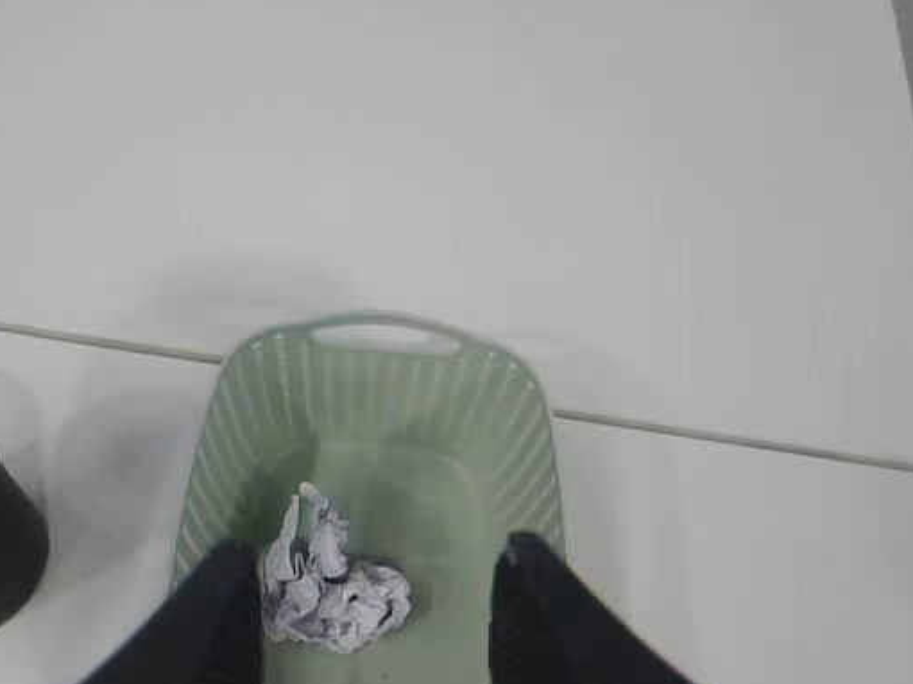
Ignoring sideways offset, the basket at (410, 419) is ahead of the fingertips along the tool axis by 30.0 centimeters.
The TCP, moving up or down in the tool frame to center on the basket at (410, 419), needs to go 13.4 centimeters down.
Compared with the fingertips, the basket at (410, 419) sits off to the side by 2.5 centimeters to the right.
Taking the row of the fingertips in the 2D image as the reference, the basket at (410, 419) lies above it.
